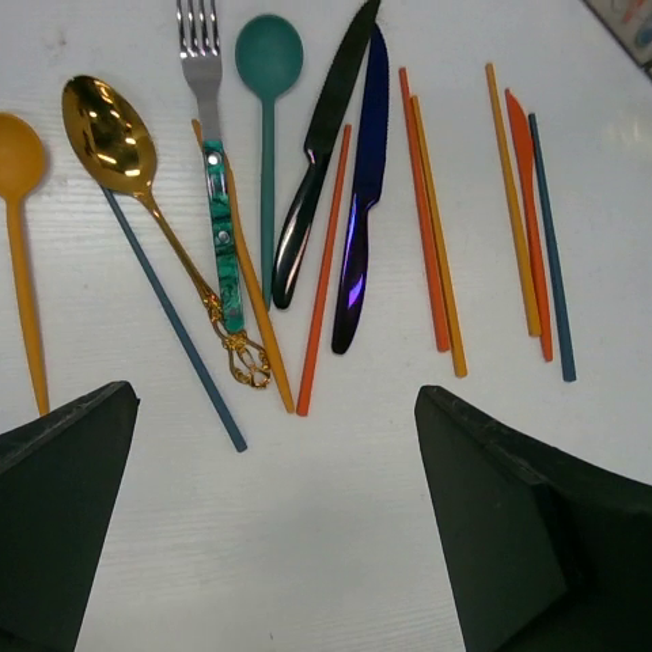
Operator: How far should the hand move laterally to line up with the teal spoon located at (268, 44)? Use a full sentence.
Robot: The left/right displacement of the teal spoon located at (268, 44) relative to the tool tip is 12 millimetres to the left.
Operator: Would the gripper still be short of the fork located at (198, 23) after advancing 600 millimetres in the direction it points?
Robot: no
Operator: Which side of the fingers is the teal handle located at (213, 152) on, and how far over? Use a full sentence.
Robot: The sideways correction needed to align the end effector with the teal handle located at (213, 152) is 44 millimetres to the left.
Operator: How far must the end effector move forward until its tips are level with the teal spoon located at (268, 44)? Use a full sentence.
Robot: The approach depth from the fingertips to the teal spoon located at (268, 44) is about 253 millimetres.
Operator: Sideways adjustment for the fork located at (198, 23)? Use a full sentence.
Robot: Relative to the jaws, the side-to-side position of the fork located at (198, 23) is 55 millimetres to the left.
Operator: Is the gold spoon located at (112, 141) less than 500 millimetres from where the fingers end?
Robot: yes
